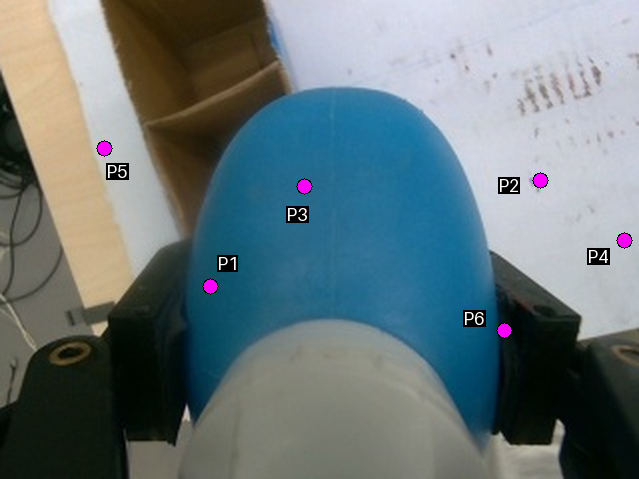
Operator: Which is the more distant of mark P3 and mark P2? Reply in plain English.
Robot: Measured from the camera, the farther of mark P3 and mark P2 is mark P2.
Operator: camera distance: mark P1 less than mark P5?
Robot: Yes
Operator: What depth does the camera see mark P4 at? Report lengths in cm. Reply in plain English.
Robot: Mark P4 sits 42.8 cm from the camera.
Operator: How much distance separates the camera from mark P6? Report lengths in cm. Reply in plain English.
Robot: In camera coordinates, mark P6 has a depth of 8.5 cm.
